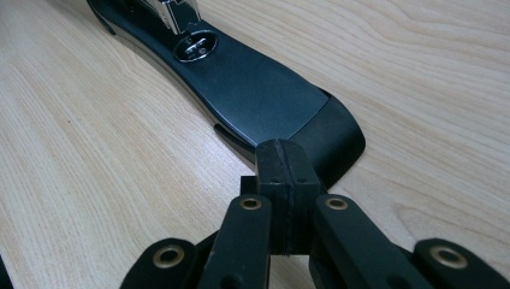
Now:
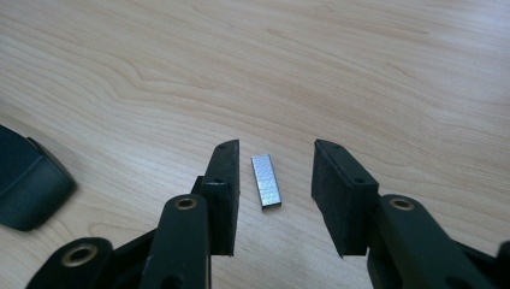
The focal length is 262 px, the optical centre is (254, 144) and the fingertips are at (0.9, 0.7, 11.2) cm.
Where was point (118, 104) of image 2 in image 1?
[386, 46]
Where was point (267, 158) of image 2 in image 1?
out of view
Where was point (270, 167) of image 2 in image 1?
out of view
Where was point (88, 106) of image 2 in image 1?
[343, 44]
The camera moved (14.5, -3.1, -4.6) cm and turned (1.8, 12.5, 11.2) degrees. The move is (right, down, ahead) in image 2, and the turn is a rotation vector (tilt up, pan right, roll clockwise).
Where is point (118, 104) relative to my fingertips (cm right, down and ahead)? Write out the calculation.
Same point in image 1: (386, 46)
Lens distortion: small
With the camera's turn undone = (386, 46) rotated by (-1.8, -12.5, -11.2) degrees = (301, 45)
Shift in x = 301 - 118 = 183 px
Pixels from centre = 301 - 254 = 47 px
Depth = (focal length * move right - pixels from centre * move ahead) / shift = (262 * 14.5 - 47 * (-4.6)) / 183 = (3799 - (-216.2)) / 183 = 4015.2 / 183 = 21.9 cm
Right of the camera = (x - centre x) * depth / focal length = (118 - 254) * 21.9 / 262 = -11.4 cm
Down from the camera = (y - centre y) * depth / focal length = (104 - 144) * 21.9 / 262 = -3.3 cm
Offset = (right, down, depth) - fingertips = (-11.4, -3.3, 21.9) - (0.9, 0.7, 11.2) = (-12.3, -4.0, 10.7) cm
Is that point where the fingertips would close? no
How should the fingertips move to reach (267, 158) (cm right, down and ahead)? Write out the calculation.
Same point in image 1: out of view, so can't triangulate
Depth: about 17.3 cm
Right of the camera = (x - centre x) * depth / focal length = (267 - 254) * 17.3 / 262 = 0.9 cm
Down from the camera = (y - centre y) * depth / focal length = (158 - 144) * 17.3 / 262 = 0.9 cm
Offset = (right, down, depth) - fingertips = (0.9, 0.9, 17.3) - (0.9, 0.7, 11.2) = (0.0, 0.2, 6.1) cm
Is that point where the fingertips would close? no
